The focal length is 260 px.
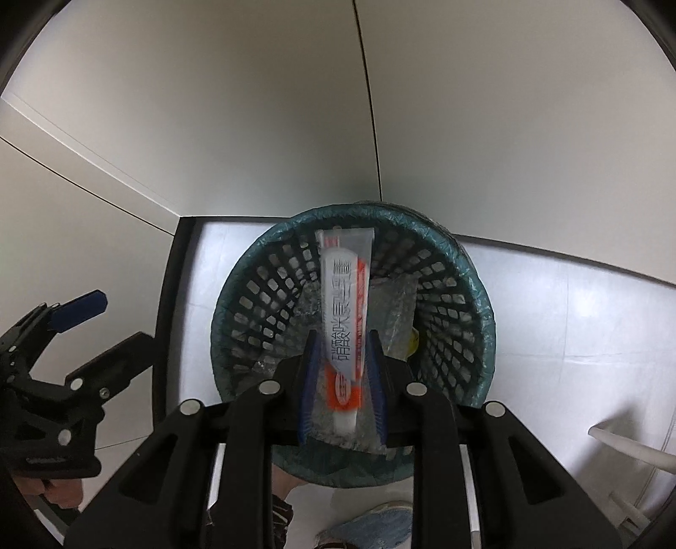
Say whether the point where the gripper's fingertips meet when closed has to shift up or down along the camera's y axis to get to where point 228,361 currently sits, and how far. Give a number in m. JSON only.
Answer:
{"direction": "down", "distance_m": 0.054}

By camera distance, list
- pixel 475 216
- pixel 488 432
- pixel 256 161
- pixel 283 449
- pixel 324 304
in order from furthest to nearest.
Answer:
pixel 475 216 > pixel 256 161 > pixel 283 449 > pixel 324 304 > pixel 488 432

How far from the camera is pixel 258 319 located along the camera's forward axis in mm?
302

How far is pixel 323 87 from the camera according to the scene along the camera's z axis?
0.496 feet

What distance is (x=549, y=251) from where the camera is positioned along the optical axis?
1.378ft

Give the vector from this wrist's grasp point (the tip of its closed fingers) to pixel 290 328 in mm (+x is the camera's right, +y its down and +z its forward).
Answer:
(-82, 43, 252)

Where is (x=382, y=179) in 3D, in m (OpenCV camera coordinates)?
(0.042, -0.104, 0.268)

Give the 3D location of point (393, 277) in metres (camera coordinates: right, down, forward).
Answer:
(0.073, 0.003, 0.379)

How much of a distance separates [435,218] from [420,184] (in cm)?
8.6

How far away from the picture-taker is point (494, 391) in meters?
0.401

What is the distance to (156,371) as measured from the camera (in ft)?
1.519

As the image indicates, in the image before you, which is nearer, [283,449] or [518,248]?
[283,449]

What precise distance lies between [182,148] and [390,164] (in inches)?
9.35

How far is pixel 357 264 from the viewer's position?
12.6 centimetres

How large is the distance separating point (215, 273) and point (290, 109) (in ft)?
1.545

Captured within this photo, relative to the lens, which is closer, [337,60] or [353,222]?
[337,60]

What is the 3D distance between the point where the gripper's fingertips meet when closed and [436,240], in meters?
0.143

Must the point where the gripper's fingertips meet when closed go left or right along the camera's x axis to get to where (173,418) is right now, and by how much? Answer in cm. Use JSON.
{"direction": "left", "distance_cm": 5.3}

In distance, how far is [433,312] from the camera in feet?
1.086

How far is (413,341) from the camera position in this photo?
41.4 centimetres

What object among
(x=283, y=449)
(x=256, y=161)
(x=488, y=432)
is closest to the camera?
(x=488, y=432)

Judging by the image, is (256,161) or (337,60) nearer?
(337,60)

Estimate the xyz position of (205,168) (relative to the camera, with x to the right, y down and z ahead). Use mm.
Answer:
(-179, -138, 281)

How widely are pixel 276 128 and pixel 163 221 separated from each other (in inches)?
15.33

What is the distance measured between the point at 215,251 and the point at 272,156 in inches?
15.46

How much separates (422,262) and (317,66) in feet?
0.699

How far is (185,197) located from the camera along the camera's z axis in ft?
1.241
